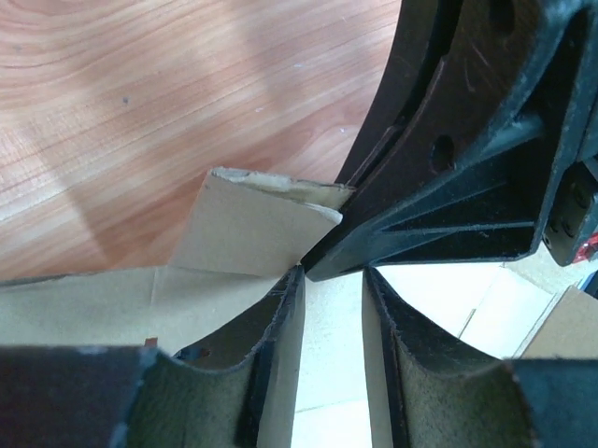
Let me know the depth of the spot at pixel (46, 110). (in inches)
5.9 inches
I'd like the distance from the camera to the spot at pixel (85, 210). (in inches)
6.2 inches
Quick one: depth of the spot at pixel (375, 105) in inches?
4.6 inches
Order the spot at pixel (322, 23) and the spot at pixel (105, 207) by distance to the camera: which is closest?
The spot at pixel (105, 207)
